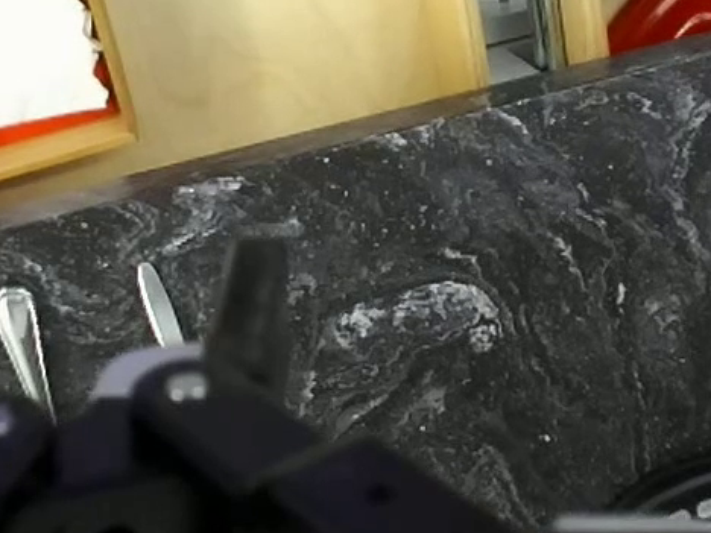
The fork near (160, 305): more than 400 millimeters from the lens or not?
yes
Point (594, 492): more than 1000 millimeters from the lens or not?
no
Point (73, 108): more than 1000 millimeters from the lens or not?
no
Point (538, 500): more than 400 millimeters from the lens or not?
yes
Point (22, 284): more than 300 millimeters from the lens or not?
yes
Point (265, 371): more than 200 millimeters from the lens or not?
no
